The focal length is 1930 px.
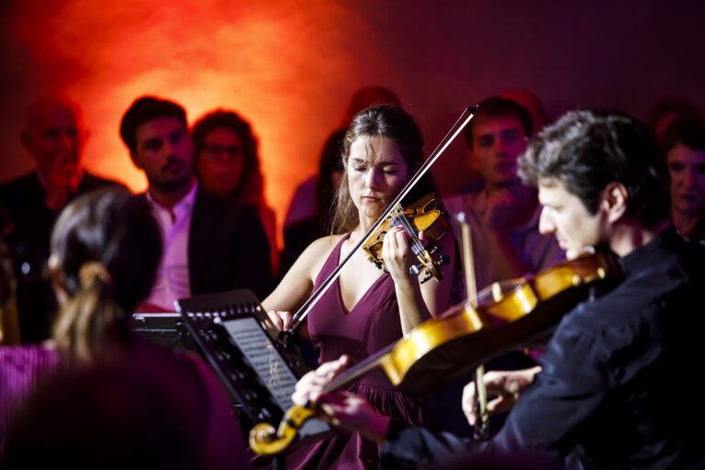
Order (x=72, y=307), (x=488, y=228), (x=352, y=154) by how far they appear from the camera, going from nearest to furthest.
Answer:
(x=72, y=307) < (x=352, y=154) < (x=488, y=228)

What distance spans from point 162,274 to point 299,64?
2.65m

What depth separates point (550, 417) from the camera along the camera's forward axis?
12.3ft

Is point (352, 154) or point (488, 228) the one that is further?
point (488, 228)

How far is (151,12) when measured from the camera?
10266 millimetres

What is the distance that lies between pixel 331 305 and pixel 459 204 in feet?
11.4

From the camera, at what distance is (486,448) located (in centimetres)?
386

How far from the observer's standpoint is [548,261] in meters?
8.68

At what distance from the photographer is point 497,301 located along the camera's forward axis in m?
3.75

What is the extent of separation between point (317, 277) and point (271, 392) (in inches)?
80.2

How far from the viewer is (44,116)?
32.3 ft

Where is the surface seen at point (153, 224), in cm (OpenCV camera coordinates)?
(-37, -2, 363)

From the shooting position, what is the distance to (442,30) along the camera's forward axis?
10.6 meters

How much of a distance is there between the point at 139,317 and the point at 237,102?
5103 millimetres

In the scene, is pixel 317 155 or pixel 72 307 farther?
pixel 317 155

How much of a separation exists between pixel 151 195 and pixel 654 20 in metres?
3.42

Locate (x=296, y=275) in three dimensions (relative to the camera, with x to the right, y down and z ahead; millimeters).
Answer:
(-186, 137, 6480)

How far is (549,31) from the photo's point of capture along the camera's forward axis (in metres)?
10.6

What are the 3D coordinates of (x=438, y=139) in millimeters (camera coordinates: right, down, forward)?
(466, -521, 10500)

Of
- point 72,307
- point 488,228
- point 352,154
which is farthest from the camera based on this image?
point 488,228

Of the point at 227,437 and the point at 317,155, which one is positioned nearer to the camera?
the point at 227,437

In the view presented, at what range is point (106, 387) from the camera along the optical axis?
2643 millimetres

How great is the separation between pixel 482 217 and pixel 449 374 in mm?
5498
